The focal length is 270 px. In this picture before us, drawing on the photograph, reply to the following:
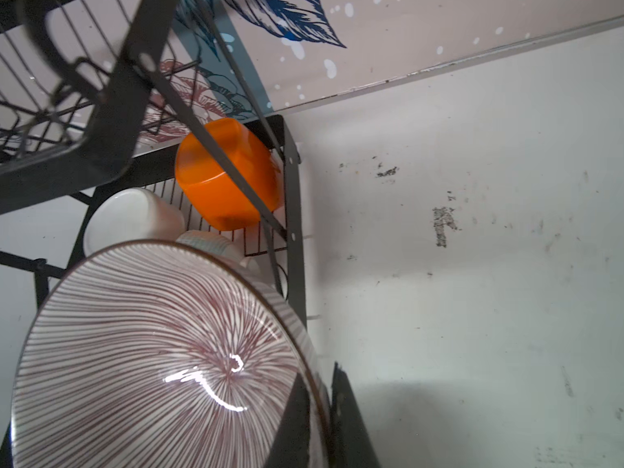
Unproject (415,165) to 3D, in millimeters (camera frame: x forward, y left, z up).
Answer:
(337, -130, 80)

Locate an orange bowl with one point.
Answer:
(228,174)

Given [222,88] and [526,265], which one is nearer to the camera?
[526,265]

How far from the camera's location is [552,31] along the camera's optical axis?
0.37m

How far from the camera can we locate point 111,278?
106 millimetres

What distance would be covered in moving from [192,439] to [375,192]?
0.932 ft

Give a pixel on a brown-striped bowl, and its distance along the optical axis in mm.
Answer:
[152,360], 127 mm

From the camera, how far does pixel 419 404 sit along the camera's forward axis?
0.24 m

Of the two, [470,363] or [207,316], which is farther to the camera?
[470,363]

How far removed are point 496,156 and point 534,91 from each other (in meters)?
0.10

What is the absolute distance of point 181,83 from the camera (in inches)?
17.75

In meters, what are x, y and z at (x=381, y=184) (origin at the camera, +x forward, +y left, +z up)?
(0.340, -0.088, 0.058)

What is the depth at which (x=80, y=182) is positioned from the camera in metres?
0.11

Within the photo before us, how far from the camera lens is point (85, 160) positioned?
0.10 metres

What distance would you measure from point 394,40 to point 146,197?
0.39 meters

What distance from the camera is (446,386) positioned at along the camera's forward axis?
0.793 feet

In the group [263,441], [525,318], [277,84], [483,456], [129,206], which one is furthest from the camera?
[277,84]

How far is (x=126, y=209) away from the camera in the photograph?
344 millimetres

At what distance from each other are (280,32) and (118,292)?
1.315ft
